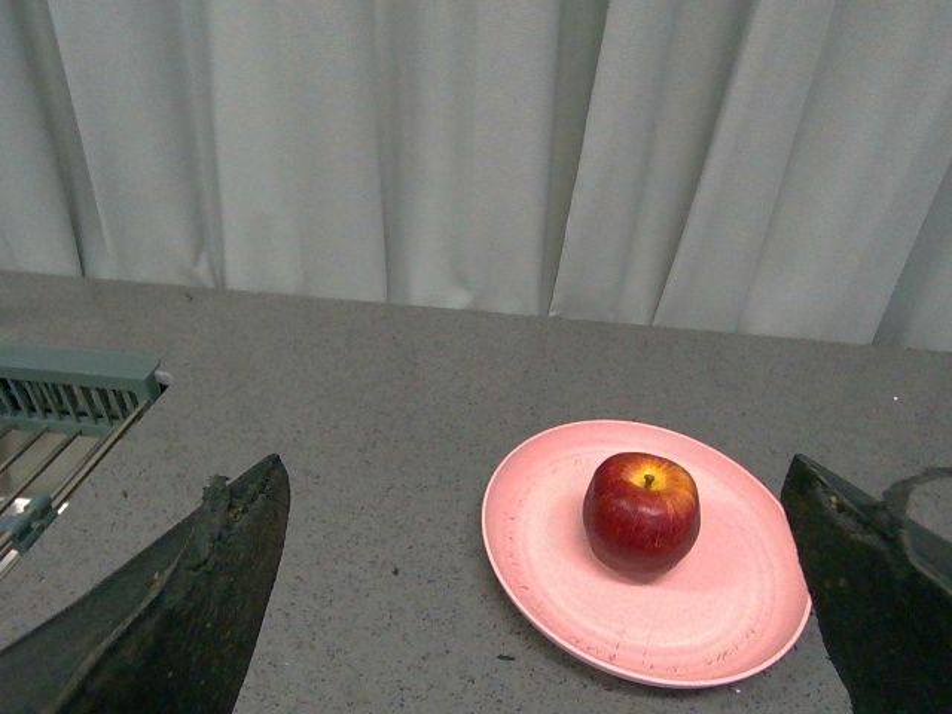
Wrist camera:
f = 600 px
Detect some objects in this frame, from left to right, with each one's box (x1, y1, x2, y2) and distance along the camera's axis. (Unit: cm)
1. white curtain: [0, 0, 952, 350]; 60.3 cm
2. green dish rack: [0, 345, 168, 579]; 62.8 cm
3. pink plate: [482, 421, 811, 689]; 39.7 cm
4. red apple: [583, 452, 701, 579]; 37.0 cm

